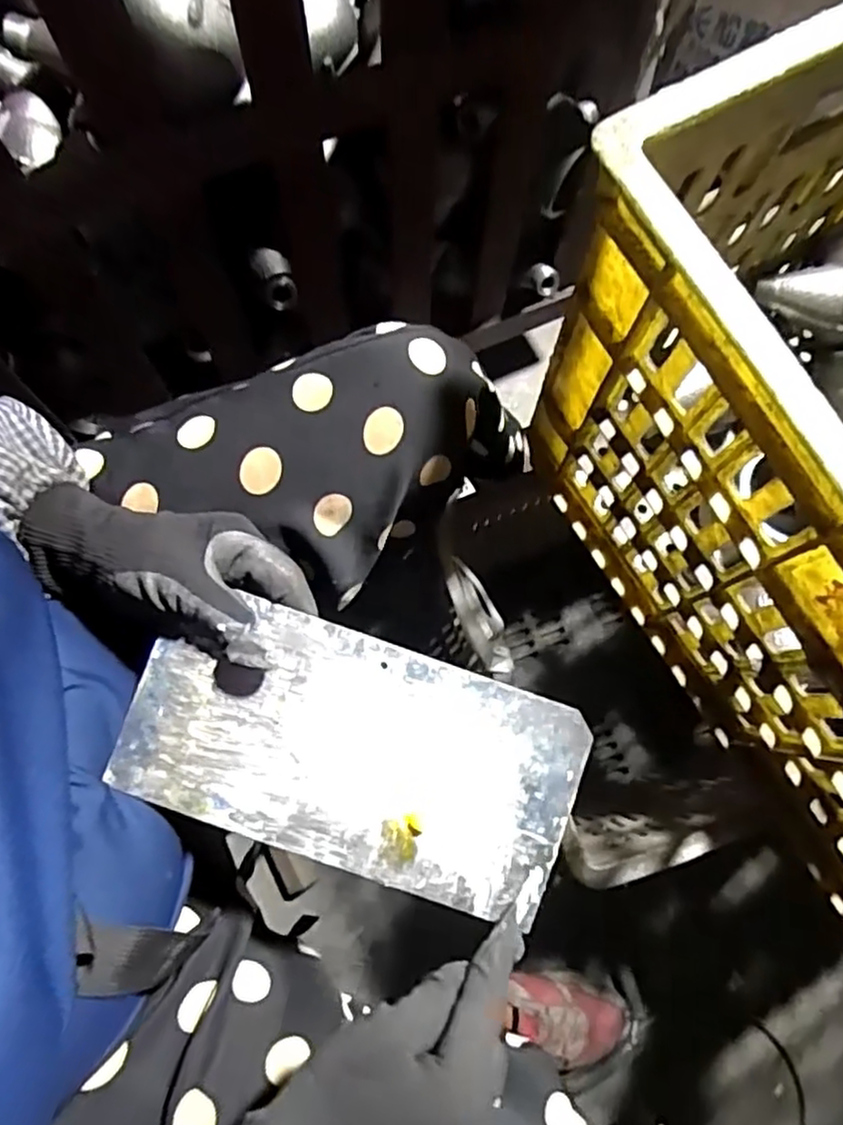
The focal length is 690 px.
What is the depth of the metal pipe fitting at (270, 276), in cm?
57.7
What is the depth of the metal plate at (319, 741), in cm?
37.0
